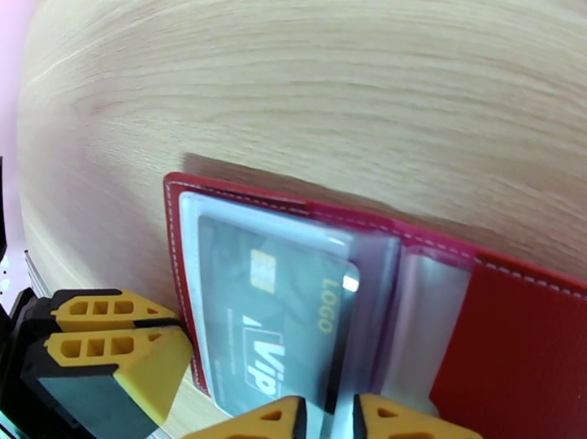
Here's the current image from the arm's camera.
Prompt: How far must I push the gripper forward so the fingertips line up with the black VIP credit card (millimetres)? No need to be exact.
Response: 16 mm.

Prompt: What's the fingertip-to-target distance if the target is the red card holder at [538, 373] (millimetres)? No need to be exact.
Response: 57 mm.

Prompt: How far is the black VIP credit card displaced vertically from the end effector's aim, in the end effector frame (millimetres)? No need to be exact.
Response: 29 mm up.

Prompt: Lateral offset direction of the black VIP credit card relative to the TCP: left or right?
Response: Left.

